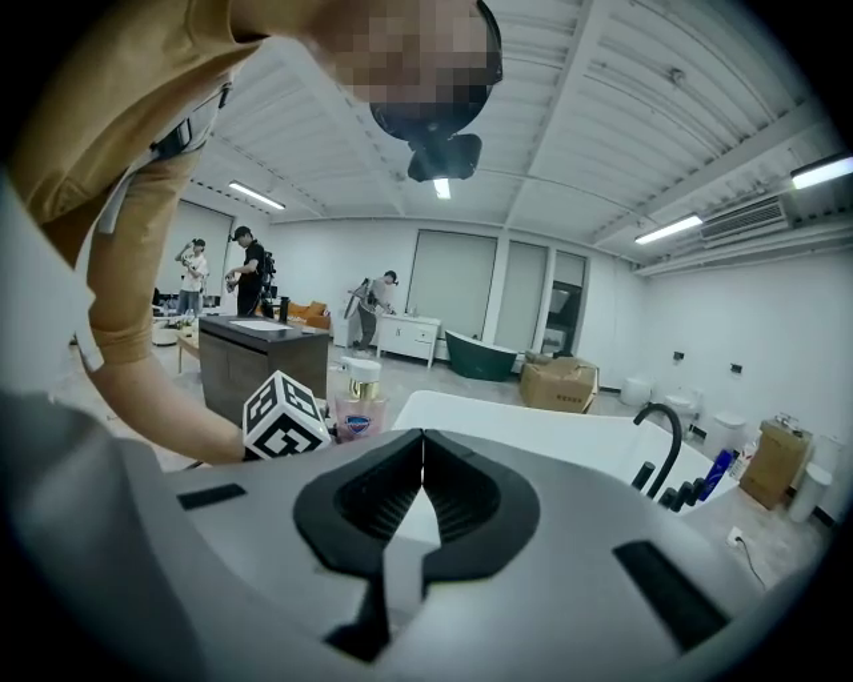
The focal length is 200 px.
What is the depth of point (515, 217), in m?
3.115
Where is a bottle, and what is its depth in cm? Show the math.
Position in the image: (360, 410)
Opposite edges: (336, 400), (383, 397)
Size in pixels = √((383 - 336)² + (400 - 397)²) = 47 px
Actual size ≈ 6.1 cm
Distance from the camera = focal length × actual size / size in pixels = 200 × 6.1 / 47 = 26.0 cm
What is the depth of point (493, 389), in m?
2.834
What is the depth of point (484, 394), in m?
2.590
